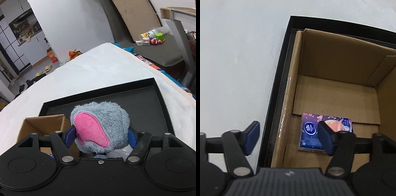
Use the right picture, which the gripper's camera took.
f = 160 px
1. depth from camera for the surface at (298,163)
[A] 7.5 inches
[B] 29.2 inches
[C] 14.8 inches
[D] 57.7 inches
A
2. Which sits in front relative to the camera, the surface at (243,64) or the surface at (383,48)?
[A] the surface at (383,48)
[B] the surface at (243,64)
A
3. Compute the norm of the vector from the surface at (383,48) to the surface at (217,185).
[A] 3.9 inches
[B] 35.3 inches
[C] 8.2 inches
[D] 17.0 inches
C
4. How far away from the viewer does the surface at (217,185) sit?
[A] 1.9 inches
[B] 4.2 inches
A
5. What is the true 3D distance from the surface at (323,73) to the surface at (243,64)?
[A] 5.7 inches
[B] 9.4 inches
A
